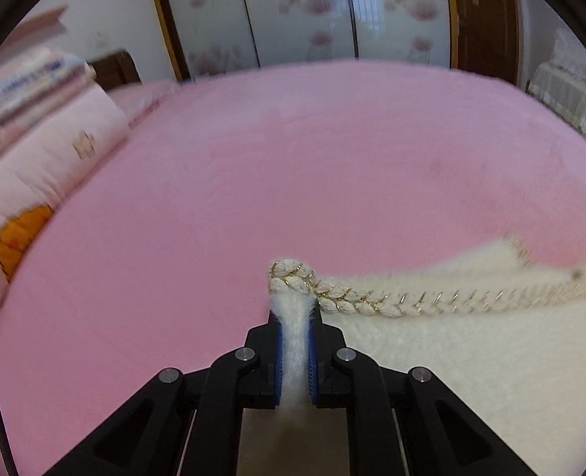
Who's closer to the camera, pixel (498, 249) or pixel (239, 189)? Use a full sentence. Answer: Out of pixel (498, 249) and pixel (239, 189), closest to the camera is pixel (498, 249).
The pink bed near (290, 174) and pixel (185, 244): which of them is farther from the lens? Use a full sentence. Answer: In this photo, of the pink bed near (290, 174) and pixel (185, 244), the more distant one is the pink bed near (290, 174).
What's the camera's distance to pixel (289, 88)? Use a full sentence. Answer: Pixel (289, 88) is at a depth of 50 cm.
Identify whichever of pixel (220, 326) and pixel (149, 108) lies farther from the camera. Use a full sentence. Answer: Out of pixel (220, 326) and pixel (149, 108), the one further from the camera is pixel (149, 108).
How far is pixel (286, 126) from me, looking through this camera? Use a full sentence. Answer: In camera coordinates, pixel (286, 126) has a depth of 31 cm.
